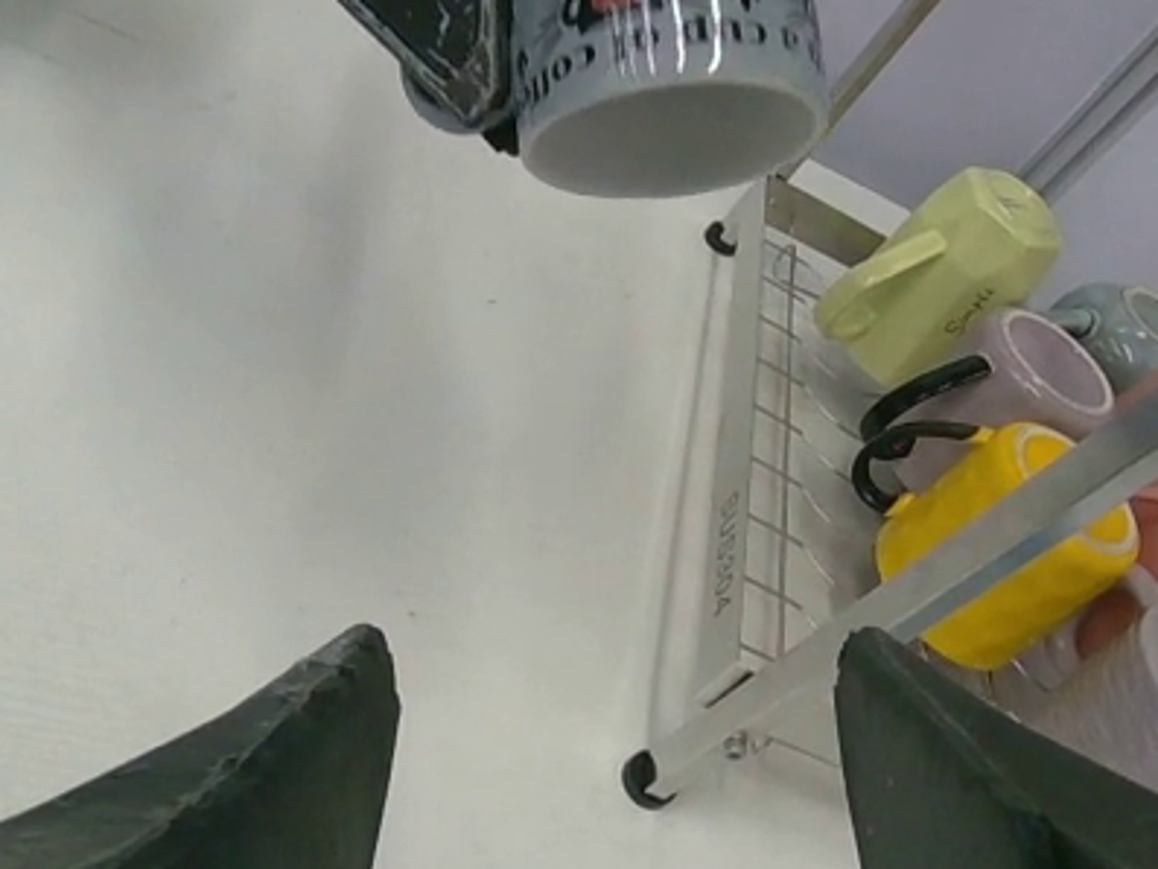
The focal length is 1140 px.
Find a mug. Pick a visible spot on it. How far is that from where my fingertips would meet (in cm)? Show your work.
Where the fingertips would meet: at (617, 656), depth ≈ 14.9 cm
Mug: at (666, 16), depth ≈ 22.2 cm
Forward = object depth - fingertip depth = 22.2 - 14.9 = 7.3 cm
Right of the fingertips ≈ 0.9 cm
Down from the fingertips ≈ -11.7 cm
Total distance = √(forward² + right² + down²) = √(7.3² + 0.9² + (-11.7)²) = 13.8 cm
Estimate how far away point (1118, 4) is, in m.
0.833
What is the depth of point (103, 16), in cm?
54.8
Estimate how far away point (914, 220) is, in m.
0.599
